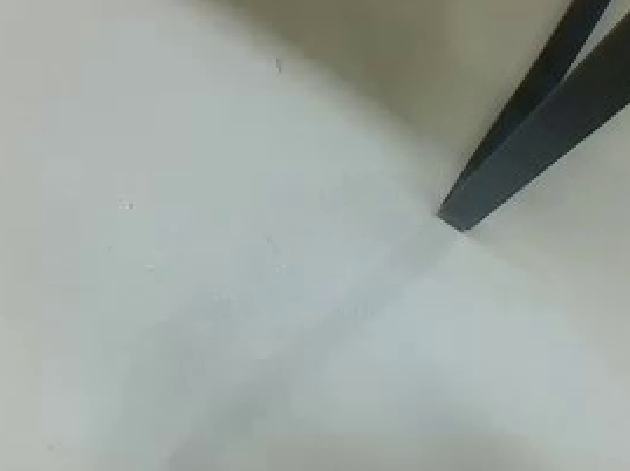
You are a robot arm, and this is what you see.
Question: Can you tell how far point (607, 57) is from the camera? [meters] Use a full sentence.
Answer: The z-distance from the camera to point (607, 57) is 0.126 meters.

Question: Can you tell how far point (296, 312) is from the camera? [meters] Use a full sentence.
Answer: The z-distance from the camera to point (296, 312) is 0.233 meters.

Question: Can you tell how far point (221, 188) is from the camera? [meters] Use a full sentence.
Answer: The z-distance from the camera to point (221, 188) is 0.237 meters.

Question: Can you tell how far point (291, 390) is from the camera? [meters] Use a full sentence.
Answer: The z-distance from the camera to point (291, 390) is 0.230 meters.

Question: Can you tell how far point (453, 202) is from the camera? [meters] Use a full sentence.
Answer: The z-distance from the camera to point (453, 202) is 0.227 meters.

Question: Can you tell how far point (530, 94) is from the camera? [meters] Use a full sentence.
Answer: The z-distance from the camera to point (530, 94) is 0.240 meters.

